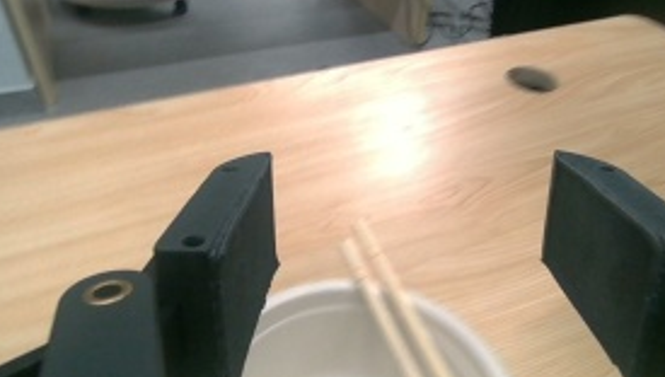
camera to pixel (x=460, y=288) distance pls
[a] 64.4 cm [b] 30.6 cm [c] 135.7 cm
[b]

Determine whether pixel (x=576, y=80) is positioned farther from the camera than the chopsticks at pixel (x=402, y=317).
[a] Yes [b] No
[a]

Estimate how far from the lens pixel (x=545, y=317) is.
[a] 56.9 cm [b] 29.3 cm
[b]

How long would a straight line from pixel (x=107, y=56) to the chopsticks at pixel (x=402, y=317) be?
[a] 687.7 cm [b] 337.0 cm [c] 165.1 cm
[c]

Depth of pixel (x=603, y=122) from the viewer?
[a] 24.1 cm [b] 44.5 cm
[b]

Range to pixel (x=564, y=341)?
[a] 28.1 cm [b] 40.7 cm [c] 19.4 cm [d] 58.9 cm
[a]

